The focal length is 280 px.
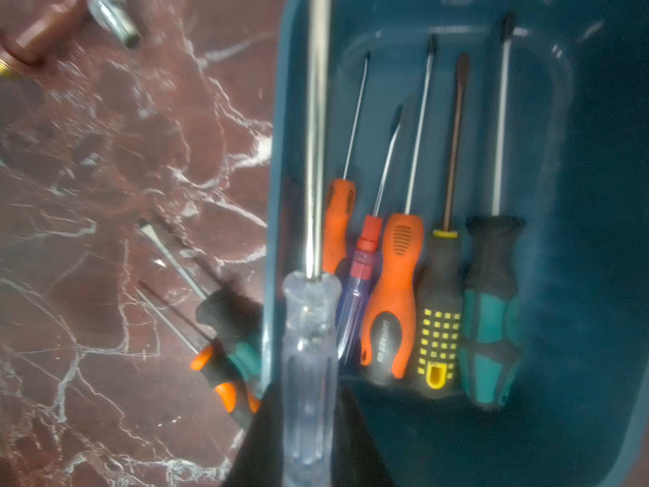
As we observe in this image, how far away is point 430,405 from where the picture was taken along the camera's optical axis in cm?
19.0

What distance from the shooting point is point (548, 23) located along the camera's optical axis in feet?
0.498

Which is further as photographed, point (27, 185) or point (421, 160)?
point (27, 185)

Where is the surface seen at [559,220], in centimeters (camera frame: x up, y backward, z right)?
(1.2, -16.4, 13.1)

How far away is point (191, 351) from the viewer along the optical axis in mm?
222

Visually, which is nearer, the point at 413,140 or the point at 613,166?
the point at 613,166

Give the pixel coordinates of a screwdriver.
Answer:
[309,329]

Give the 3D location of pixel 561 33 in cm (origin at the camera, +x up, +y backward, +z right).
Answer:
(10.3, -15.2, 12.4)

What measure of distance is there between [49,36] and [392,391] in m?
0.337

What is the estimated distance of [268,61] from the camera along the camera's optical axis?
0.184 m

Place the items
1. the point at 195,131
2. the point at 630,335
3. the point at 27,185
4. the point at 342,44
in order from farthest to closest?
the point at 27,185 > the point at 195,131 > the point at 342,44 > the point at 630,335

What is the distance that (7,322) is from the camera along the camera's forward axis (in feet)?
0.792

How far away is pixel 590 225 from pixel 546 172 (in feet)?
0.126

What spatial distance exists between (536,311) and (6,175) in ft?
1.369

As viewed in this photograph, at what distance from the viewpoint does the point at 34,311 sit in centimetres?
23.6

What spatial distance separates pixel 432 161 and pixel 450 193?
22 millimetres

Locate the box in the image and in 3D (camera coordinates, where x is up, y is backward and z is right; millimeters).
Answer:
[620, 209], at (14, -134, 133)

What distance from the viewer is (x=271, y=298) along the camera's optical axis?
136 millimetres

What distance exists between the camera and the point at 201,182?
0.201m
